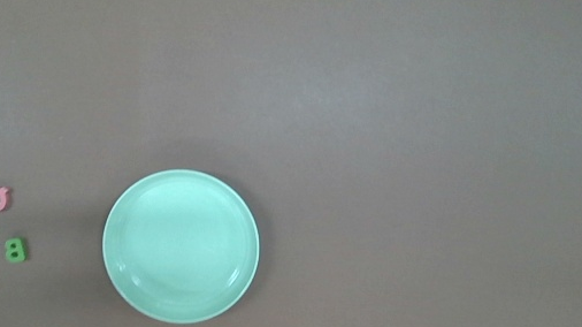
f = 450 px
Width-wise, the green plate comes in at 0.20m.
